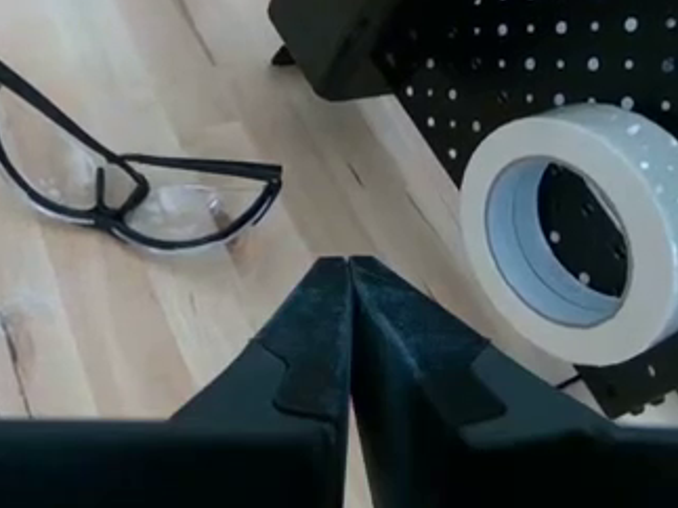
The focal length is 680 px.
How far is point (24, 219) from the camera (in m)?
0.332
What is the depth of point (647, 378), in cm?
31.1
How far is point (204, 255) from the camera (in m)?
0.352
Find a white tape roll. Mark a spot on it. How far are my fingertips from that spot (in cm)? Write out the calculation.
Where the fingertips would meet: at (350, 277), depth ≈ 10.9 cm
White tape roll: at (595, 328), depth ≈ 29.4 cm
Ahead = object depth - fingertip depth = 29.4 - 10.9 = 18.5 cm
Right of the fingertips ≈ 12.5 cm
Down from the fingertips ≈ 5.4 cm
Distance = √(ahead² + right² + down²) = √(18.5² + 12.5² + 5.4²) = 23.0 cm
